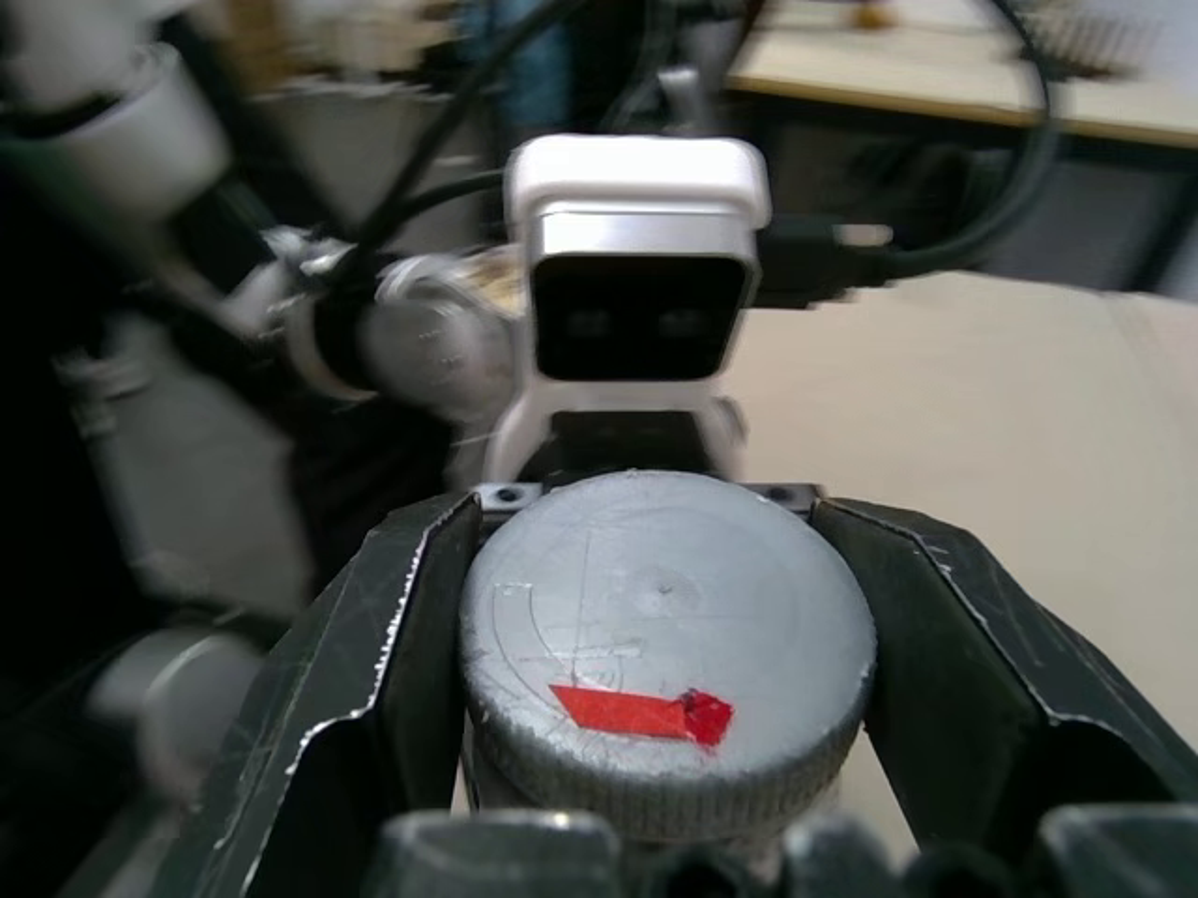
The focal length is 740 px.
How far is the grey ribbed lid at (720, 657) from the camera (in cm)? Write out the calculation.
Real span ≈ 4.3 cm
Edges: (463, 657), (875, 657)
Span in the image = 875 − 463 = 412 px
Depth = focal length × real span / span in the image = 740 × 4.3 / 412 = 7.7 cm
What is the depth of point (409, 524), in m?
0.086
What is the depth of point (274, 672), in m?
0.063
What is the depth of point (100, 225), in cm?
26.9
